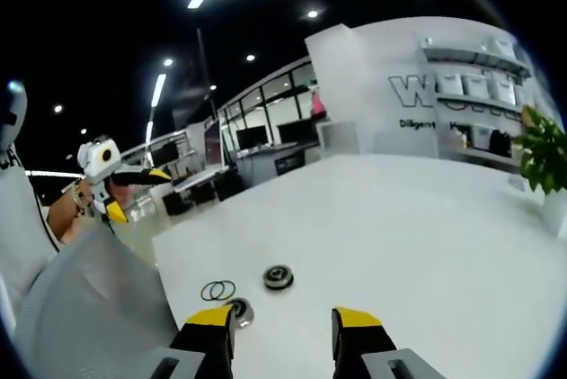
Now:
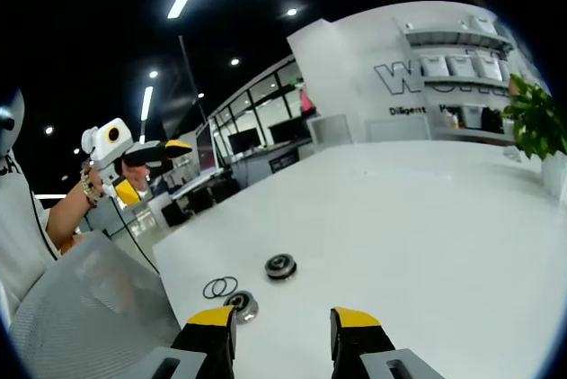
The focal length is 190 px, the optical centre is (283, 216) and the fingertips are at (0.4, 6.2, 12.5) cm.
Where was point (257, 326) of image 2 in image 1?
[255, 331]
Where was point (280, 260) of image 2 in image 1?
[278, 271]
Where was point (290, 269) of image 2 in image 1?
[287, 281]
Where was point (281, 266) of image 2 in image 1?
[279, 277]
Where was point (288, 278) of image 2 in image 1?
[284, 289]
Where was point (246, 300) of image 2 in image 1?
[243, 307]
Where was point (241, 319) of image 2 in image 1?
[237, 324]
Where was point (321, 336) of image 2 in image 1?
[319, 343]
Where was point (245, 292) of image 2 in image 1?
[242, 299]
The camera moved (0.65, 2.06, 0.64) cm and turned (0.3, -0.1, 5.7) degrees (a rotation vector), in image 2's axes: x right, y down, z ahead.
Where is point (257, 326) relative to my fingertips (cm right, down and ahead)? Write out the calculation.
In image 1: (255, 331)
Lens distortion: too large to triangulate
Depth: about 18.9 cm
Right of the camera: about -3.0 cm
Down from the camera: about 12.5 cm
From the fingertips = (right, down, depth) - fingertips = (-3.0, 12.5, 18.9) - (0.4, 6.2, 12.5) = (-3.4, 6.3, 6.4) cm
Between the fingers? no
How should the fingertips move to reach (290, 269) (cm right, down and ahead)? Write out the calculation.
In image 1: (287, 281)
Lens distortion: too large to triangulate
Depth: about 24.1 cm
Right of the camera: about 0.9 cm
Down from the camera: about 7.0 cm
From the fingertips = (right, down, depth) - fingertips = (0.9, 7.0, 24.1) - (0.4, 6.2, 12.5) = (0.5, 0.8, 11.6) cm
Between the fingers? no
